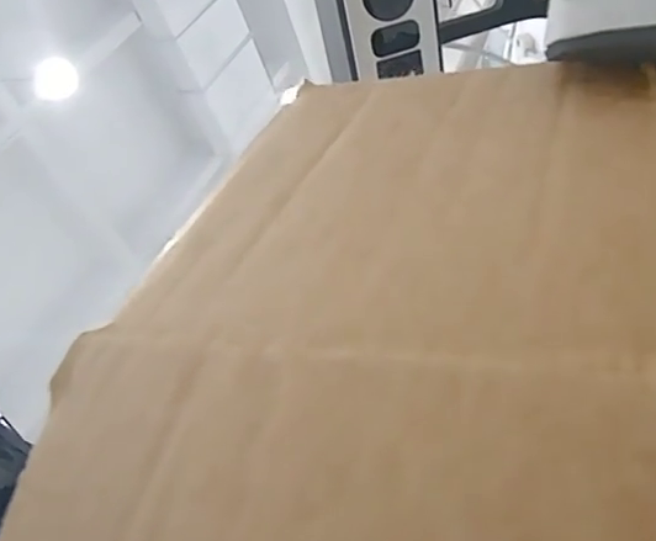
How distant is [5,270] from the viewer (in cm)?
430.4

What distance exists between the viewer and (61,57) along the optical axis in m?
4.269

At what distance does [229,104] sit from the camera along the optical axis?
16.120ft

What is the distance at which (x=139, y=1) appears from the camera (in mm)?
4386

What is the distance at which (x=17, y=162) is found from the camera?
425.3cm

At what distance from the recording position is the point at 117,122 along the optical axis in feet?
15.052

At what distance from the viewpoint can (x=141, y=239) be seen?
15.920 ft

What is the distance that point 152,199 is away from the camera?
15.951 ft
